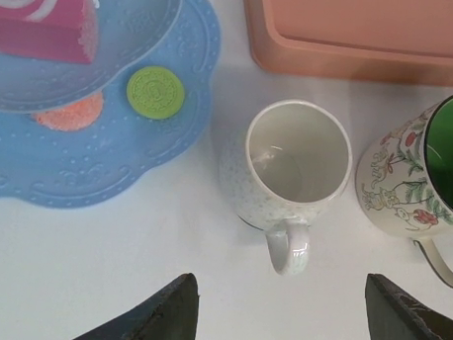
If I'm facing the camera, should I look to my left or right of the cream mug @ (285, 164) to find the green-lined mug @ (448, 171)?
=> left
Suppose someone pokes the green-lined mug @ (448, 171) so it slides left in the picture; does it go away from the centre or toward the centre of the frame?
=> toward the centre
